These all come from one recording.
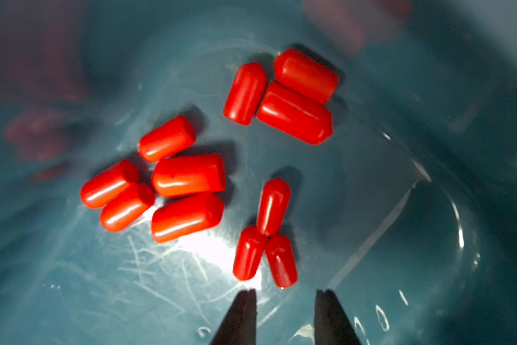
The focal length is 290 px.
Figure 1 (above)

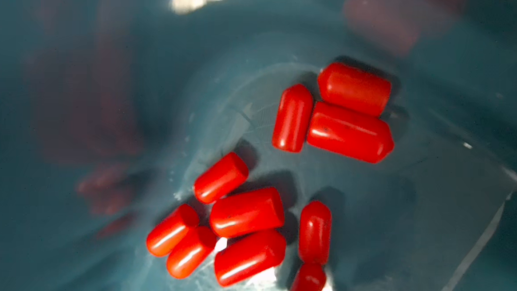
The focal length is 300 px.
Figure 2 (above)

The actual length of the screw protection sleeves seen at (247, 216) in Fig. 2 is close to 2.3cm.
